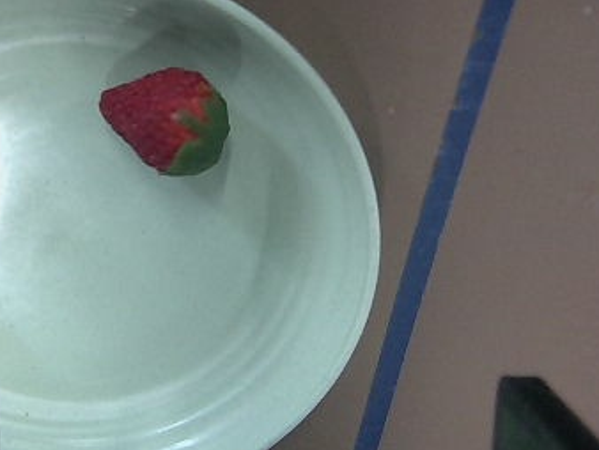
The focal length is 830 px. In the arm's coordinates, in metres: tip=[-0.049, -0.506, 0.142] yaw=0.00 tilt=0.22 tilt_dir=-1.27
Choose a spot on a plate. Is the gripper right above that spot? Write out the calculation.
Plate: at (117, 302)
Where the gripper would land: (203, 170)
Error right in the picture: about -0.030 m
Error up in the picture: about -0.049 m
Picture right, in the arm's axes = (cos(yaw), sin(yaw)) = (cos(0.00), sin(0.00)) = (1.000, 0.000)
Picture up, in the arm's axes = (-sin(yaw), cos(yaw)) = (0.000, 1.000)
Move = error right * picture right + error up * picture up = -0.030 * (1.000, 0.000) + (-0.049) * (0.000, 1.000) = (-0.030, -0.049) m
New position = tip + move = (-0.049, -0.506) + (-0.030, -0.049) = (-0.079, -0.555) m
Distance to move = sqrt((-0.030)^2 + (-0.049)^2) = 0.057 m
Lined up (within 0.02 m)? 0.057 >= 0.02, so no
